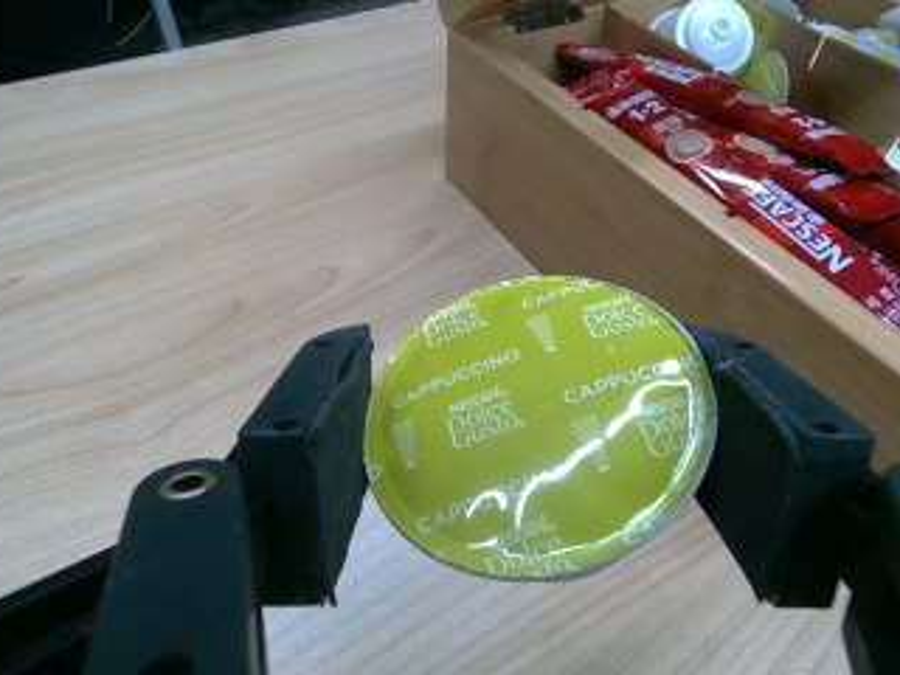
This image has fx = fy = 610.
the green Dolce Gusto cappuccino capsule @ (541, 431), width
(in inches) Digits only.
1.8

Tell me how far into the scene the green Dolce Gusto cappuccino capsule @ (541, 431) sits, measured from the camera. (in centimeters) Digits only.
7.6

